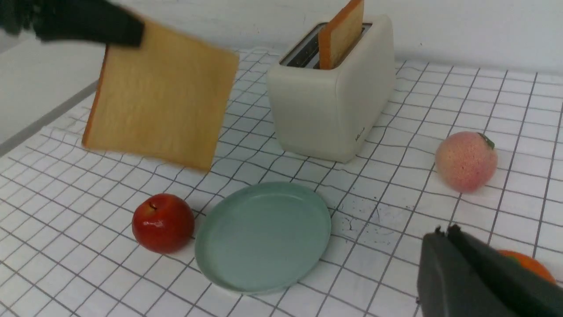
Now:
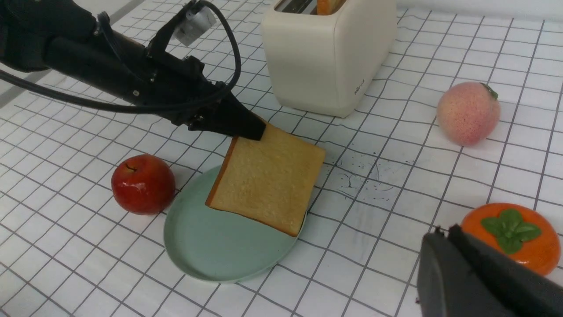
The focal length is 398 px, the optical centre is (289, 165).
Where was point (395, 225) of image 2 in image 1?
[396, 269]
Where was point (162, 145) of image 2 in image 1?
[168, 188]
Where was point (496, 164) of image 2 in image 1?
[494, 210]
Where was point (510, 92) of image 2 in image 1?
[506, 140]
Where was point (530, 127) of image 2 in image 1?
[527, 174]
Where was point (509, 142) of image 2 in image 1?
[507, 189]
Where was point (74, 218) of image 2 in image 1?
[77, 258]
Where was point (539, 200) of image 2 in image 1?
[538, 246]
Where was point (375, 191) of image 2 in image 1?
[376, 234]
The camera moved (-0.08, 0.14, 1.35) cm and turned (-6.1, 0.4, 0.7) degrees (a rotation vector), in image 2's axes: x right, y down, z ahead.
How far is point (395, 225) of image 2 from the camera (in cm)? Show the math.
In image 1: (396, 269)
Lens distortion: small
With the camera's turn undone = (396, 269) rotated by (6.1, -0.4, -0.7) degrees = (392, 223)
Shift in x = 392 − 395 = -3 px, too small to triangulate
Depth by eye ≈ 47.2 cm
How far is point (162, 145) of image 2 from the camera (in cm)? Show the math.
In image 1: (168, 188)
Lens distortion: small
With the camera's turn undone = (168, 188) rotated by (6.1, -0.4, -0.7) degrees = (165, 147)
Shift in x = 165 − 162 = 3 px, too small to triangulate
Depth by eye ≈ 66.0 cm
